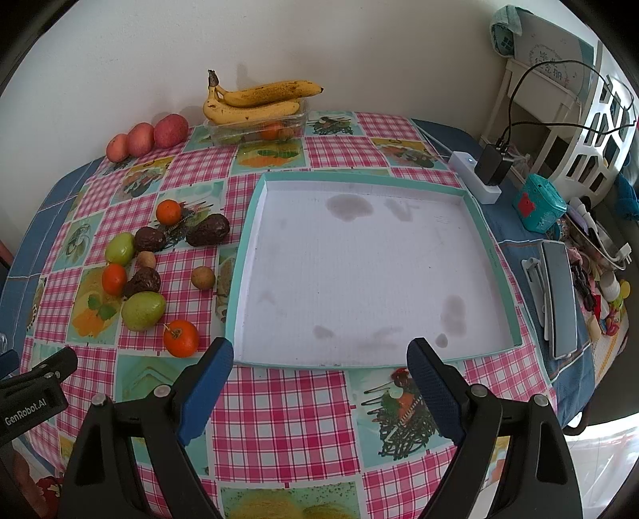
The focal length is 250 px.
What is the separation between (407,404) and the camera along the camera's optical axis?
185 millimetres

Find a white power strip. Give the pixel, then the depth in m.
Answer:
(473, 178), 0.333 m

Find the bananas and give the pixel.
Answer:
(256, 102)

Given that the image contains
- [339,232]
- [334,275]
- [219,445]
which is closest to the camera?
[219,445]

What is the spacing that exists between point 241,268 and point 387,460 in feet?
0.722

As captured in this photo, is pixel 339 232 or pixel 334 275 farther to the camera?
pixel 339 232

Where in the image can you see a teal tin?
(539, 208)

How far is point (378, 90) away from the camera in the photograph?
16.73 inches

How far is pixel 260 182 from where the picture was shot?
282 mm

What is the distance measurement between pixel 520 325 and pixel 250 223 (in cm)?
34.8

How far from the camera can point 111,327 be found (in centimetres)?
20.6

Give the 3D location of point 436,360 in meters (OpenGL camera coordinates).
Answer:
(0.047, -0.034, -0.084)

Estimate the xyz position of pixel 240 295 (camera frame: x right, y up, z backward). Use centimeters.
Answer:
(-7.4, -2.0, -22.5)

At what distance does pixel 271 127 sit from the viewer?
0.343 metres

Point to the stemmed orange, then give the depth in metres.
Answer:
(182, 337), 0.185 metres

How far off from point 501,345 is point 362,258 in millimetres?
191

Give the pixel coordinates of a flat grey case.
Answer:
(559, 300)

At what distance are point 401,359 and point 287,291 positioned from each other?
0.416 ft

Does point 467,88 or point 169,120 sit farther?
point 467,88

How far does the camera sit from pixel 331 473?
0.491ft

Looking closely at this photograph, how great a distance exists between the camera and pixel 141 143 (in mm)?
360

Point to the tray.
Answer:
(352, 364)

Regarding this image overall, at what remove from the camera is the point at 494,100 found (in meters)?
0.404
